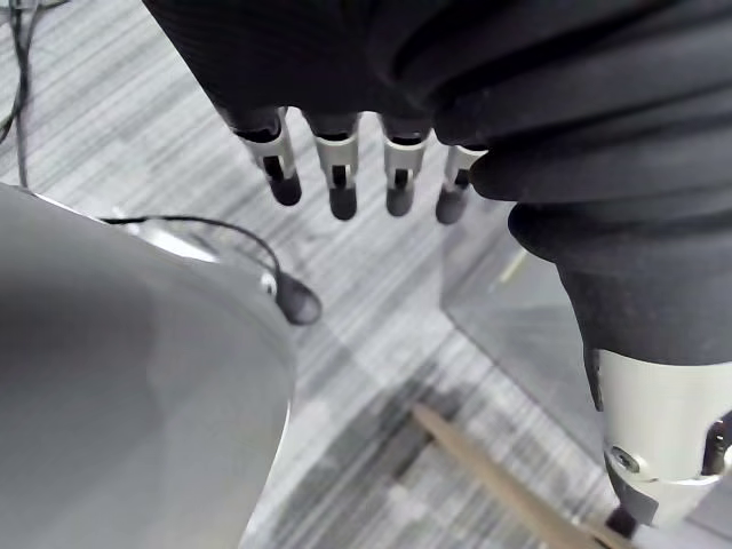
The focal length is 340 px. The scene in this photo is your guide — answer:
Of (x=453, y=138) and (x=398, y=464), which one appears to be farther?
(x=398, y=464)

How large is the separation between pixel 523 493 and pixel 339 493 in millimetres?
317

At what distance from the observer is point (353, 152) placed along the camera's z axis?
162 mm

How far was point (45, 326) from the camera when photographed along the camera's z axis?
3.42 inches

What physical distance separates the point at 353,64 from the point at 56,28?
0.76m

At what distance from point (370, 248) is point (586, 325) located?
52.8cm

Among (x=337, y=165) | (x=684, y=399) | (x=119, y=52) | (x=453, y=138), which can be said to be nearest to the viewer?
(x=453, y=138)

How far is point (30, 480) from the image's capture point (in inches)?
2.86

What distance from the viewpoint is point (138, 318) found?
0.378 ft

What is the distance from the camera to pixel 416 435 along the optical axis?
0.59 meters

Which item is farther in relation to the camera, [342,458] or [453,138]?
[342,458]

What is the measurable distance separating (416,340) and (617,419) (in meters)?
0.50

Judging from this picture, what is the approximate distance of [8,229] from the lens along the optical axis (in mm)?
83

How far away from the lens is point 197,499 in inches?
4.74

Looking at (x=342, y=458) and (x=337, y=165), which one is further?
(x=342, y=458)

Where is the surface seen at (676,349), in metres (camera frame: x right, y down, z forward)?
(0.064, 0.013, 0.074)

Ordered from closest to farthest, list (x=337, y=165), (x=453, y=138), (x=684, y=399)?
(x=453, y=138) < (x=684, y=399) < (x=337, y=165)

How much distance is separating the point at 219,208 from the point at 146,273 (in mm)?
471

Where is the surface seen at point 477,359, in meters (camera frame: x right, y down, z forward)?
(0.182, 0.130, 0.626)

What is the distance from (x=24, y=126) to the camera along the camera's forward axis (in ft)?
1.66

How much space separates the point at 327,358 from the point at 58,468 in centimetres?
49.7

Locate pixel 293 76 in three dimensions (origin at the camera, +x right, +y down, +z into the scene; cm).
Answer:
(-1.9, -4.8, 7.9)

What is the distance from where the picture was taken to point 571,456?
651mm
